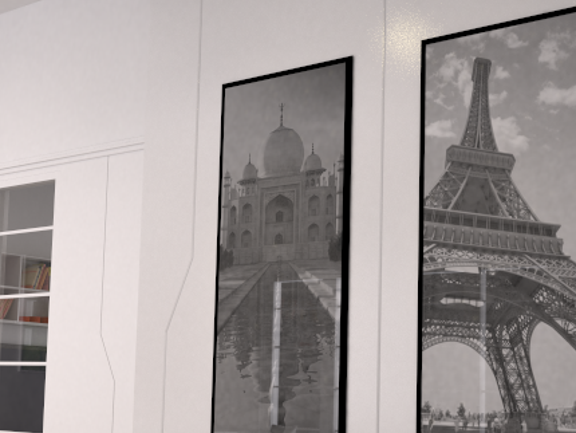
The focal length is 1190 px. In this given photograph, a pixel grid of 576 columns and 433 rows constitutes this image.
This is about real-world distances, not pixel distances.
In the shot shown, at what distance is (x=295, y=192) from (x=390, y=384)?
3.30 feet

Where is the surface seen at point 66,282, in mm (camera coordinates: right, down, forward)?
(-1259, 373, 6665)

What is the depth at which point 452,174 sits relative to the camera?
193 inches

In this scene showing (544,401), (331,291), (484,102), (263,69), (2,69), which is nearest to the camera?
(544,401)

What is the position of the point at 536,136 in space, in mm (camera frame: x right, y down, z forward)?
(947, -306, 4693)

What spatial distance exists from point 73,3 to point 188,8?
1.18 metres

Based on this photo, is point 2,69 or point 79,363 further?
point 2,69

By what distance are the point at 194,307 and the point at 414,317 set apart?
49.7 inches

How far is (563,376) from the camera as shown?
4479mm

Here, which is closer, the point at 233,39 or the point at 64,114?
the point at 233,39

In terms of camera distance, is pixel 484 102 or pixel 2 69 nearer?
pixel 484 102

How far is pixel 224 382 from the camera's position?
218 inches

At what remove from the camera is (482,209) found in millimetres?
4794

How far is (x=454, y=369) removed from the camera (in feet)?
15.7

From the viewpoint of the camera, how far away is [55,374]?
6.62 meters

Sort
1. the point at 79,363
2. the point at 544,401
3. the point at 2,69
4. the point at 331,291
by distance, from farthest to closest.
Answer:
1. the point at 2,69
2. the point at 79,363
3. the point at 331,291
4. the point at 544,401

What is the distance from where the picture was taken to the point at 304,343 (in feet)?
17.3

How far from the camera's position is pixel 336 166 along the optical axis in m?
5.30

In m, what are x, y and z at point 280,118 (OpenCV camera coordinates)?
(-0.04, -0.45, 5.55)

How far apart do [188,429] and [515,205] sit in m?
1.98

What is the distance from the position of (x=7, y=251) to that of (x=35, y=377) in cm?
84

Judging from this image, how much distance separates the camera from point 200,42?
5994 mm

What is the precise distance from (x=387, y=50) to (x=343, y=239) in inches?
33.0
